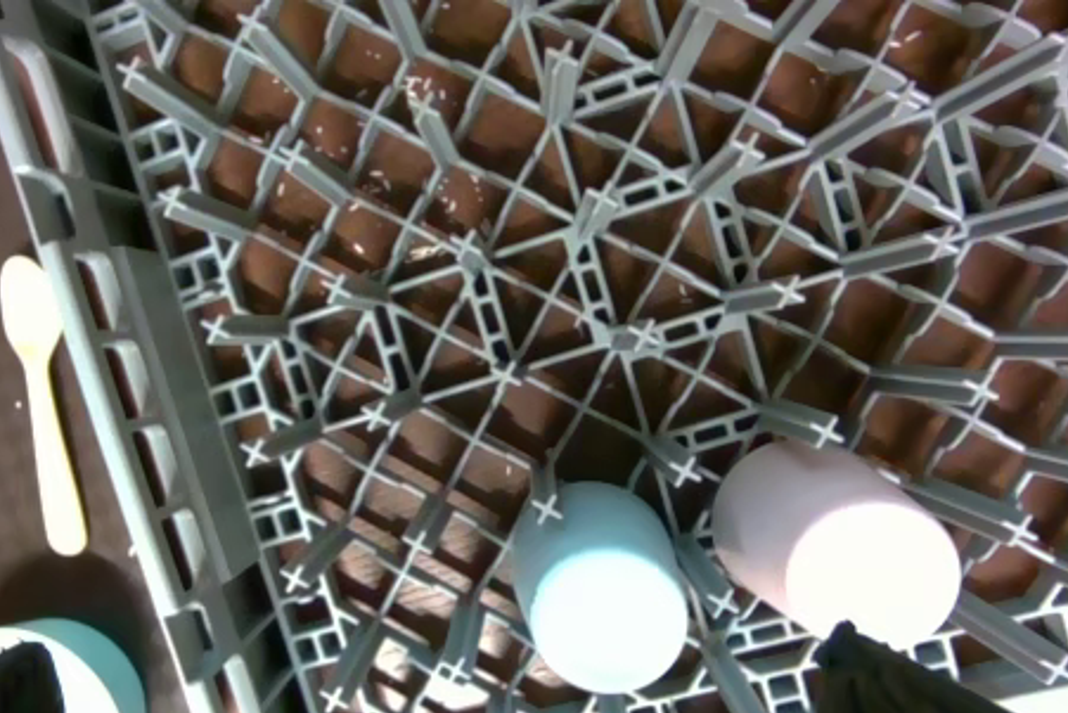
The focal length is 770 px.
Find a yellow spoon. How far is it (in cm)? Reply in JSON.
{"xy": [29, 304], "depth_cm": 40.4}
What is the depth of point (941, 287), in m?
0.33
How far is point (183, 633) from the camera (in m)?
0.32
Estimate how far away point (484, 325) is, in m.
0.37
